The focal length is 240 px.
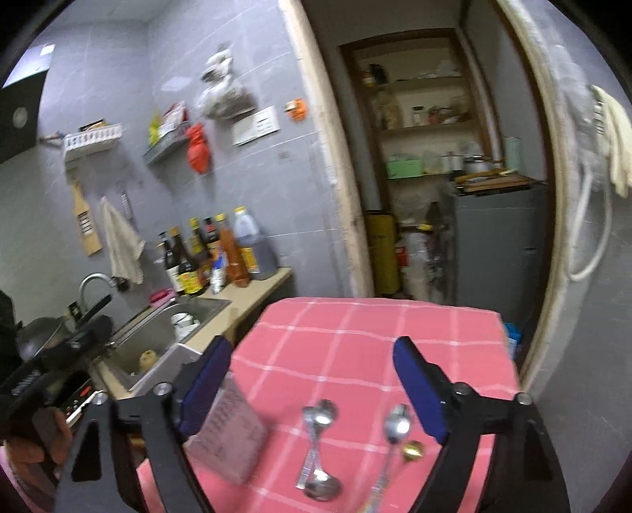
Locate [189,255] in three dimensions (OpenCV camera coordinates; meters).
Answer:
(-0.449, -0.072, 0.807)

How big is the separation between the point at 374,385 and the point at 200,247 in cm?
79.1

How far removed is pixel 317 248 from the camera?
78.4 centimetres

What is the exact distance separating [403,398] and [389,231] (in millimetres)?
1356

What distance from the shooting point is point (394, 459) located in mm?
220

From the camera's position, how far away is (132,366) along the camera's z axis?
2.057 ft

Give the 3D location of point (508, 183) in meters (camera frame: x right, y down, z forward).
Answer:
(0.850, -0.396, 0.732)

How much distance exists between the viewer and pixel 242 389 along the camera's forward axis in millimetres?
381

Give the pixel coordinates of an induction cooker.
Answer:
(75, 395)

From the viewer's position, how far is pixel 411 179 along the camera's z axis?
168.8 centimetres

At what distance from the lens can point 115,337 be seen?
2.168ft

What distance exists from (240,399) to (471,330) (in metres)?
0.402

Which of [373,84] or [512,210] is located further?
[373,84]

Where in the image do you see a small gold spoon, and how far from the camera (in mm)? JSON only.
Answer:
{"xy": [413, 450], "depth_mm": 216}

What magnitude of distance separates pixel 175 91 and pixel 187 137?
28.9cm

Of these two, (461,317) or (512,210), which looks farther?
(512,210)

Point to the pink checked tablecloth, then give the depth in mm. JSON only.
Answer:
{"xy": [356, 336], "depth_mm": 428}

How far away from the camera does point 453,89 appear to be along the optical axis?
47.37 inches

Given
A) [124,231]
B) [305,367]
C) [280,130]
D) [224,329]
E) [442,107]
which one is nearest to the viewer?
[305,367]

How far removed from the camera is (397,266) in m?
1.622
